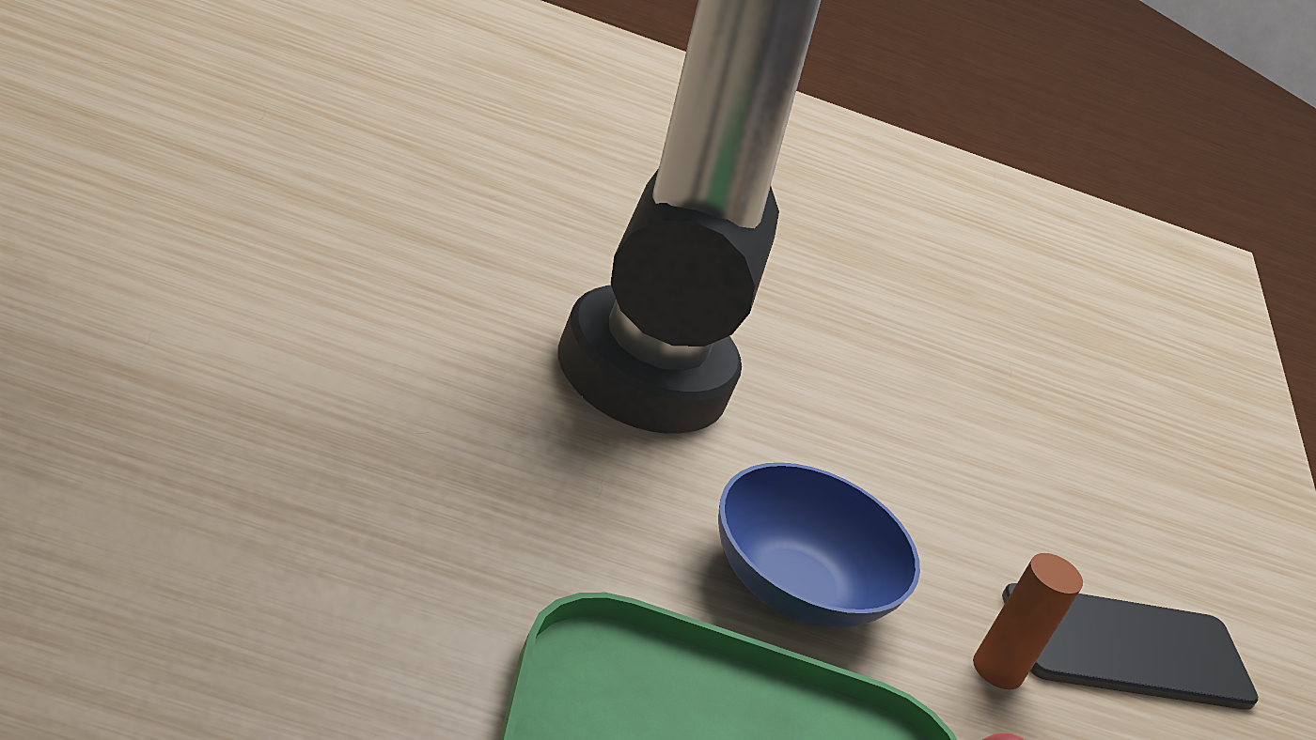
Camera-to-cylinder at (1027, 621) range? A rough figure will do. -> 4 feet
Tell me the distance from the viewpoint to the surface at (343, 200). A rough figure will do. -> 5 feet
What depth would a depth sensor at the camera report for the bowl at (816, 545)? A rough figure will do. -> 4 feet
Report the depth value at the surface at (719, 376). A rough figure will do. -> 4 feet
Find the depth of the phone at (1146, 653). A rough figure will do. -> 4 feet
What is the distance between the cylinder at (1027, 621) and the surface at (469, 515), measured point to point? A rough figure will do. -> 1 foot
